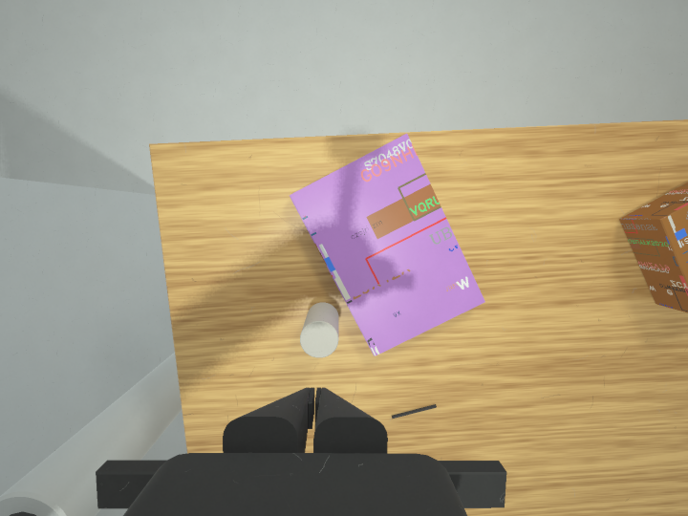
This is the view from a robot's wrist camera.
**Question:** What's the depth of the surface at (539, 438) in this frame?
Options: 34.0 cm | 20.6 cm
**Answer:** 34.0 cm

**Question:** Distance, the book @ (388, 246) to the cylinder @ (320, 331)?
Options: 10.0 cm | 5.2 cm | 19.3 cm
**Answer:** 10.0 cm

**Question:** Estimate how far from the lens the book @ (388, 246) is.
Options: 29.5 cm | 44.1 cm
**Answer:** 29.5 cm

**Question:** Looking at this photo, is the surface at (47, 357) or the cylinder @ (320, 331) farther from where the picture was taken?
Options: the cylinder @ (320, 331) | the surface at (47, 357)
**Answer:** the surface at (47, 357)

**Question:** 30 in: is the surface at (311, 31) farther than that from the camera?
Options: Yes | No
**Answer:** Yes

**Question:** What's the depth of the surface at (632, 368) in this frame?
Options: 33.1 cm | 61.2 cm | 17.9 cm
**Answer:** 33.1 cm

